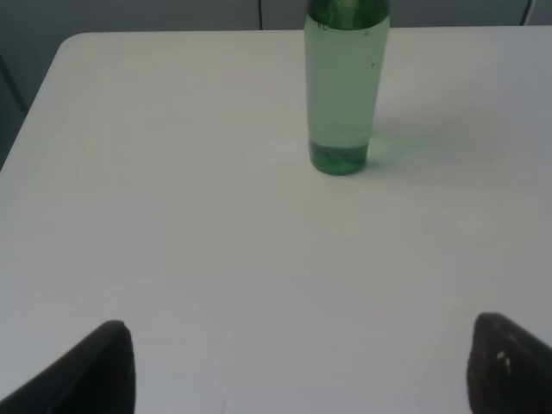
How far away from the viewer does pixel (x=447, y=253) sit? Around 16.7 inches.
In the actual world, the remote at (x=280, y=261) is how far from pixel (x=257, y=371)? Remote not visible.
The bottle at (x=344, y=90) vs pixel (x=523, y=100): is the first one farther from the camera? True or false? False.
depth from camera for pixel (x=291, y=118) Around 21.4 inches.
